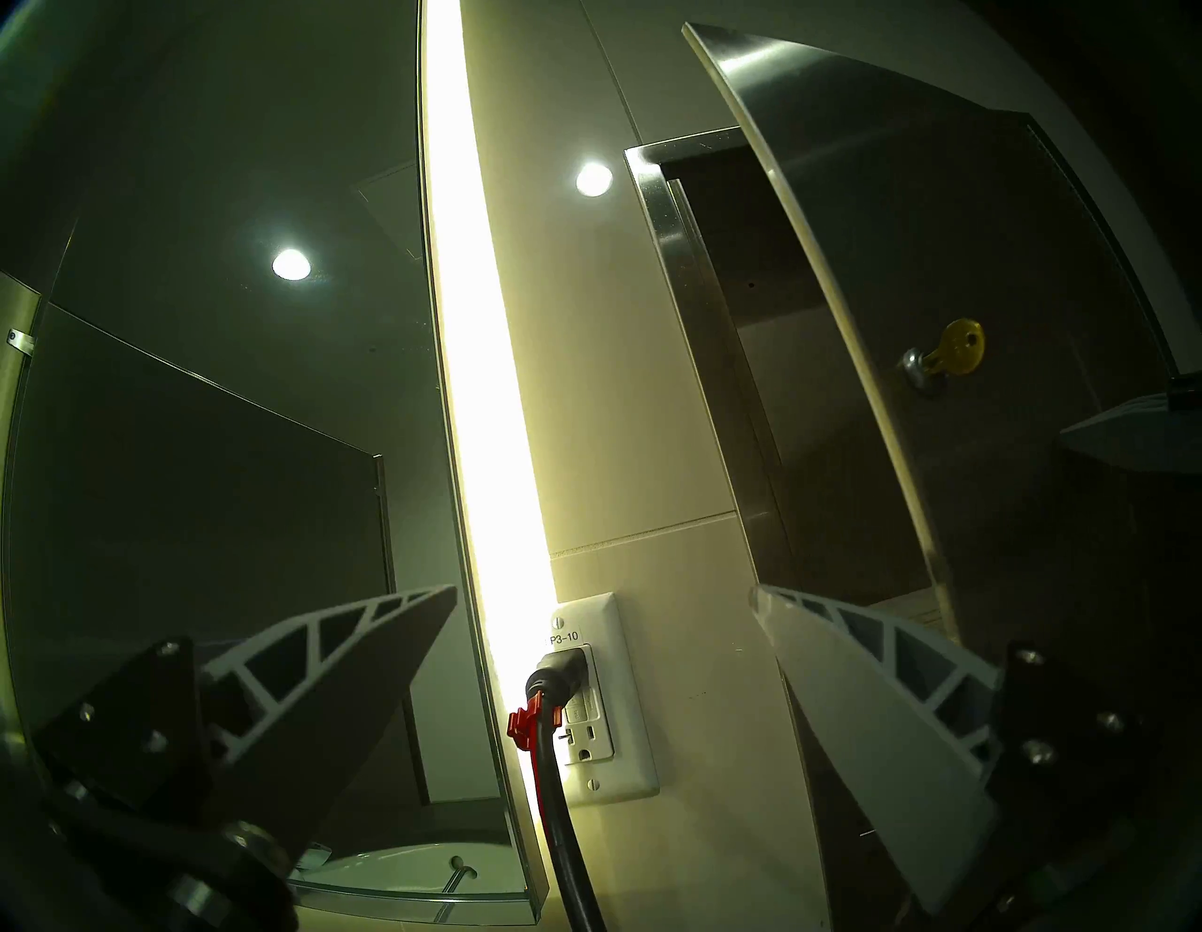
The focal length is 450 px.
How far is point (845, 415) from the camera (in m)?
0.286
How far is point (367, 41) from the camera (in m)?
1.186
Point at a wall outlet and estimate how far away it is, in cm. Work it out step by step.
Location: (604, 703)
Endpoints: (572, 601), (615, 800)
Apparent size = √((615 - 572)² + (800 - 601)²) = 204 px
True size ≈ 12.1 cm
Depth = focal length × true size / apparent size = 450 × 12.1 / 204 = 26.7 cm
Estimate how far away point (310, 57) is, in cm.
120.7
